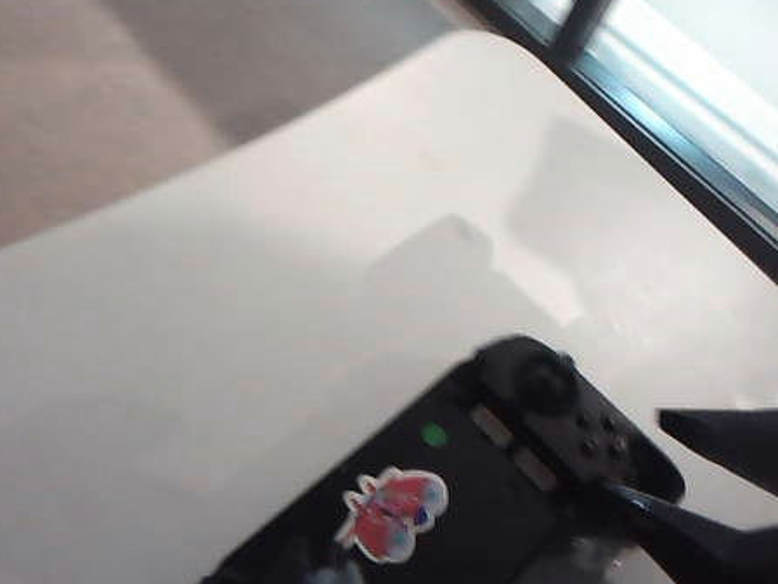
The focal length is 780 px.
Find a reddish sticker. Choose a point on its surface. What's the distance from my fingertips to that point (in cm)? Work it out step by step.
Where the fingertips would meet: at (313, 571), depth ≈ 9.5 cm
Reddish sticker: at (397, 505), depth ≈ 31.8 cm
Ahead = object depth - fingertip depth = 31.8 - 9.5 = 22.3 cm
Right of the fingertips ≈ 1.2 cm
Down from the fingertips ≈ 6.3 cm
Distance = sqrt(ahead^2 + right^2 + down^2) = sqrt(22.3^2 + 1.2^2 + 6.3^2) = 23.2 cm
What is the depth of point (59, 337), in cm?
34.6
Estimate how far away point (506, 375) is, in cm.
35.6
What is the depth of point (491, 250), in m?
0.447
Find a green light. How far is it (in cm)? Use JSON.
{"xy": [435, 435], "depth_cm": 34.0}
